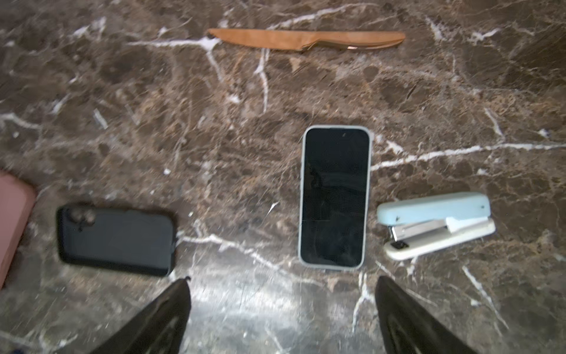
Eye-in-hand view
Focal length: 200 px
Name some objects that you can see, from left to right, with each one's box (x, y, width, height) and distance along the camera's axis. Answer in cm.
- black phone case: [57, 205, 118, 71]; 24.9 cm
- copper knife: [208, 28, 197, 23]; 22.0 cm
- smartphone: [298, 125, 74, 144]; 21.8 cm
- light blue stapler: [377, 192, 119, 68]; 20.3 cm

